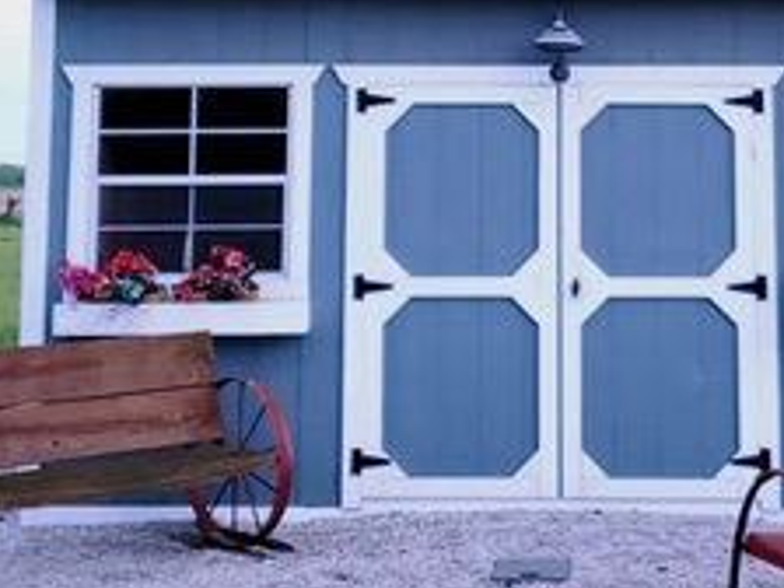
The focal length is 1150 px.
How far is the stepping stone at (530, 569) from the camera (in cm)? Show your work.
Endpoints: (489, 573), (572, 569)
Physical size ≈ 33.7 cm
Size in the image = √((572 − 489)² + (573 − 569)²) = 83 px
Depth = focal length × physical size ÷ size in the image = 1150 × 33.7 ÷ 83 = 466.9 cm
